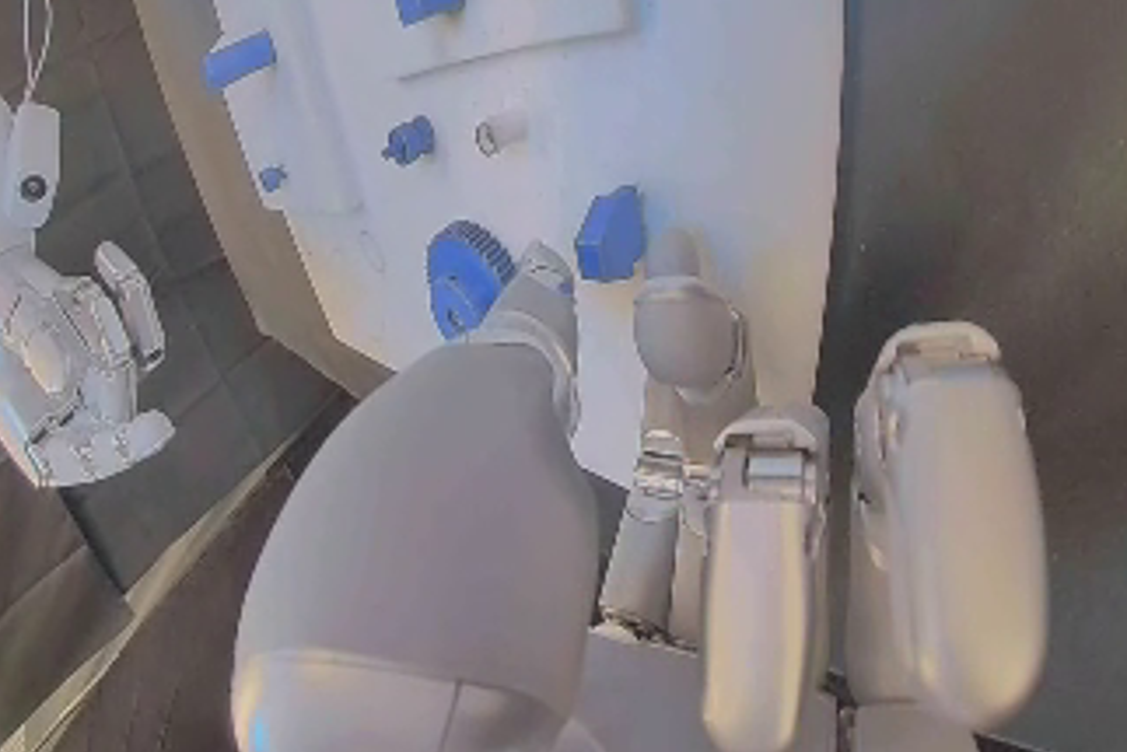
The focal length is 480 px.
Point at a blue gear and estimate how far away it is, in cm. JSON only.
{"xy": [470, 264], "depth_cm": 18.5}
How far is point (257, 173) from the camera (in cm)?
28.4
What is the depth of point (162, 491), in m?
0.82
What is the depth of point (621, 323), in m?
0.17
